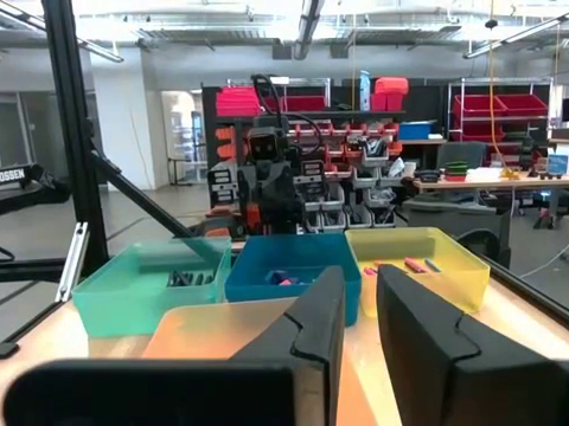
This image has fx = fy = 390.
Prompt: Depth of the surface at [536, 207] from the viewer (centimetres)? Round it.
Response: Looks like 403 centimetres.

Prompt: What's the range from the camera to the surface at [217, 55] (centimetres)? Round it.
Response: 510 centimetres, roughly.

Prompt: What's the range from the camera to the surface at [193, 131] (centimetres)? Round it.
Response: I'd estimate 528 centimetres.

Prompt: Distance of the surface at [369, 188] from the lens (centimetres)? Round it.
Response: 228 centimetres, roughly.

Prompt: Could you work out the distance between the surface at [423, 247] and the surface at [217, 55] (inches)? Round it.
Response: 196 inches or so.

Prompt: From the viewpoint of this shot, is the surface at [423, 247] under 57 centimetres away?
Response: No

